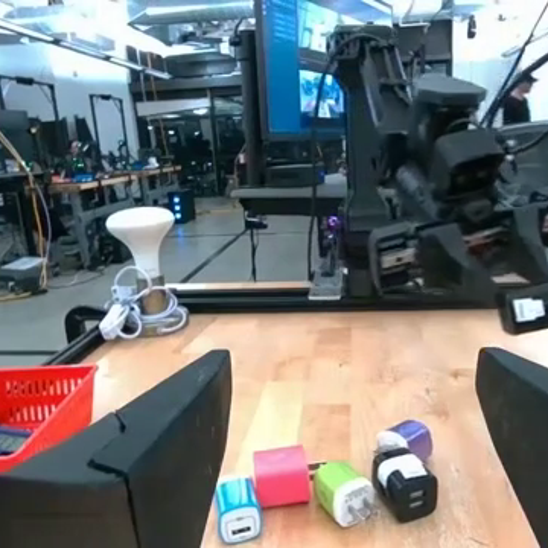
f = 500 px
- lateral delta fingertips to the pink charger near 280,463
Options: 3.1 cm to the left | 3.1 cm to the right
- 3.1 cm to the left
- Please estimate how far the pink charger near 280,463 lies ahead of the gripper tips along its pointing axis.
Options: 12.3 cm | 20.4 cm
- 20.4 cm
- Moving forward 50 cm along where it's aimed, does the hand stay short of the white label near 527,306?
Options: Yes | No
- No
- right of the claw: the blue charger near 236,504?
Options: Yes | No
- No
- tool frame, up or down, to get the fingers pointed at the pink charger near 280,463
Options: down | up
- down
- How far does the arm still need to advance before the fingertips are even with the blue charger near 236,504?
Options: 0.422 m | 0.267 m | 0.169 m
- 0.169 m
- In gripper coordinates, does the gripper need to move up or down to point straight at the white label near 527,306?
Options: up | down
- down
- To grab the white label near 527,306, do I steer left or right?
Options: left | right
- right
